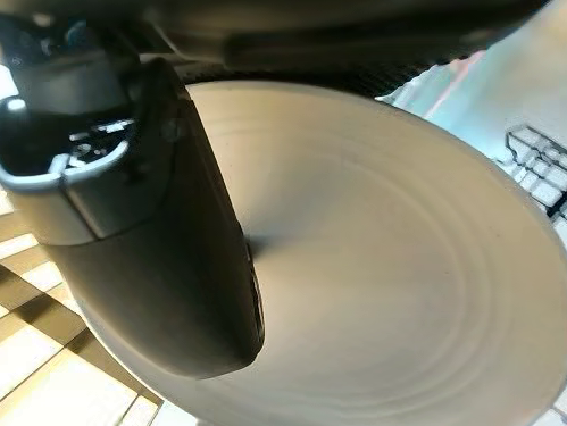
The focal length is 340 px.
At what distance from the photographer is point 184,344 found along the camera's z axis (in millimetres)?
75

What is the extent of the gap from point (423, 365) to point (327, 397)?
4.9 cm

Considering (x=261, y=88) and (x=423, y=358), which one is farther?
(x=423, y=358)

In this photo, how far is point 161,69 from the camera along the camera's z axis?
55 mm

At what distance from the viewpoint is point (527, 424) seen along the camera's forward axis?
12.3cm

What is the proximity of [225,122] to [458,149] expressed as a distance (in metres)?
0.059

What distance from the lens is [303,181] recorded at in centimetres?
10.0

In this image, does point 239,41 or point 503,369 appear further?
point 503,369

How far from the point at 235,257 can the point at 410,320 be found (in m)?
0.074

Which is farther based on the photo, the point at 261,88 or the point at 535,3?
the point at 261,88

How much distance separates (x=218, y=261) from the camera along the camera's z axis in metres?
0.071

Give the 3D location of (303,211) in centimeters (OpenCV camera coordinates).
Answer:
(0.6, 0.0, 10.6)

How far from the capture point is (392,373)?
134 mm

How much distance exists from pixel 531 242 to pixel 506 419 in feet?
0.251

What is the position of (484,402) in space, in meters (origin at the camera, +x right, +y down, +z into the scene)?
(0.074, 0.070, 0.124)

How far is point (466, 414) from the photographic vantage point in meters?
0.129

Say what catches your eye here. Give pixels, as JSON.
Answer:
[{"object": "plate", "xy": [406, 307]}]

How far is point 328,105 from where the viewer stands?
0.083 meters
